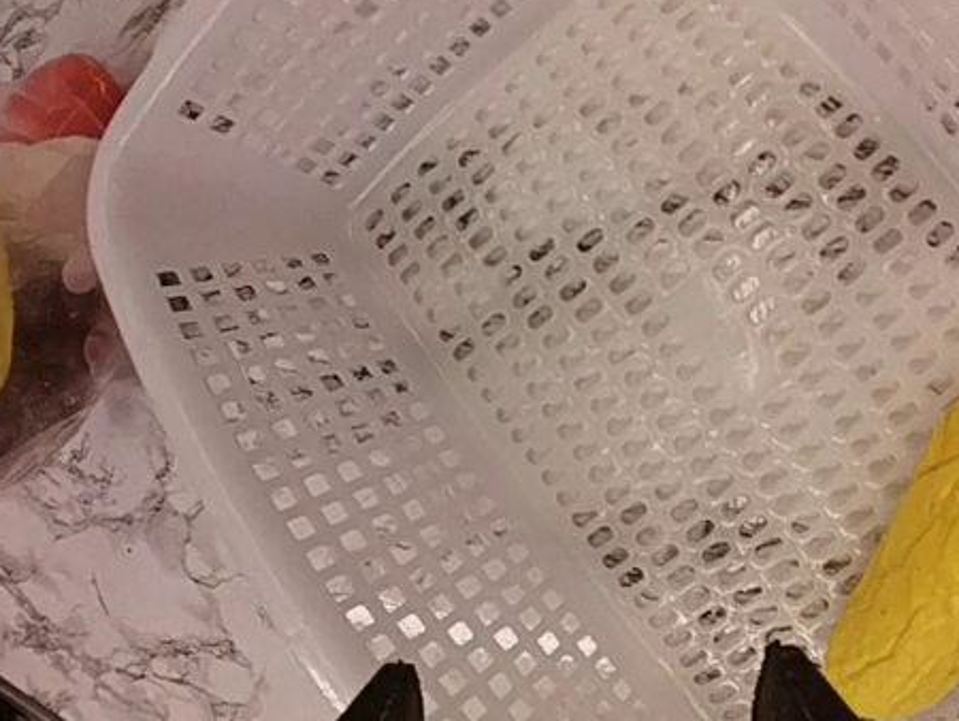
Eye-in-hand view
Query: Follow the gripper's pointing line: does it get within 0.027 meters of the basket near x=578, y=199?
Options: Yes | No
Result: Yes
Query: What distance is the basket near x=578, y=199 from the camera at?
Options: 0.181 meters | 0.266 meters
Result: 0.266 meters
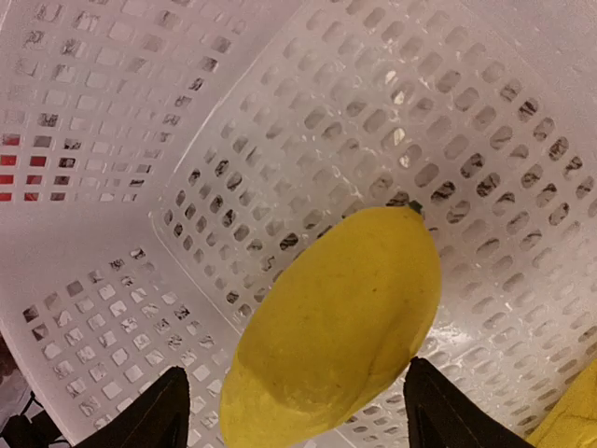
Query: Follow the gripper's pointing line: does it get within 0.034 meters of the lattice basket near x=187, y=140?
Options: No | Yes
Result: No
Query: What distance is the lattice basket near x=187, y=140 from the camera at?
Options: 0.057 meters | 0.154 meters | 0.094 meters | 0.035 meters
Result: 0.154 meters
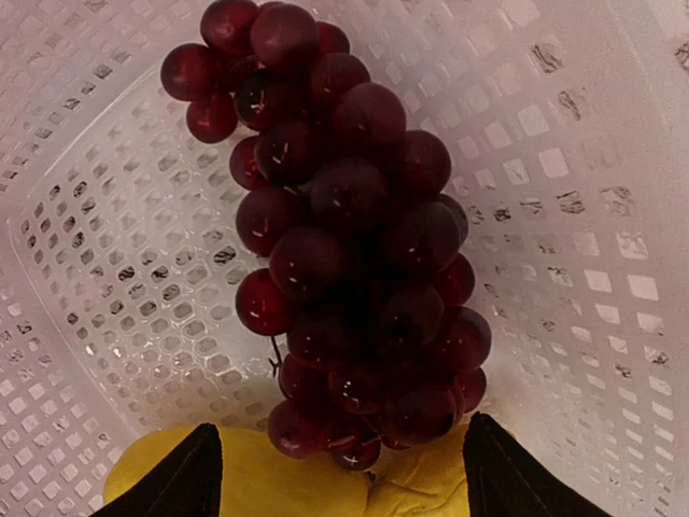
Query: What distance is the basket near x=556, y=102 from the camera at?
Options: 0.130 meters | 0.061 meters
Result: 0.061 meters
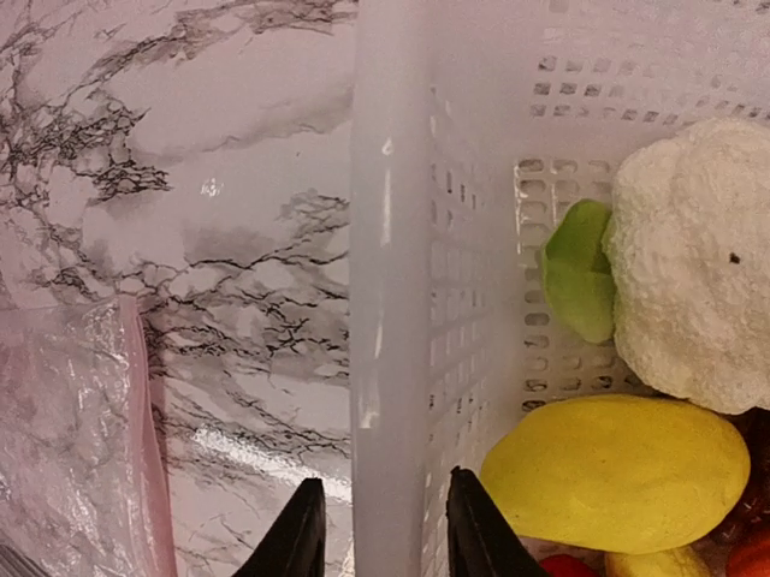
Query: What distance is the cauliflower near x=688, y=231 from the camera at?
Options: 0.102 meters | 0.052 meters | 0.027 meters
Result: 0.102 meters
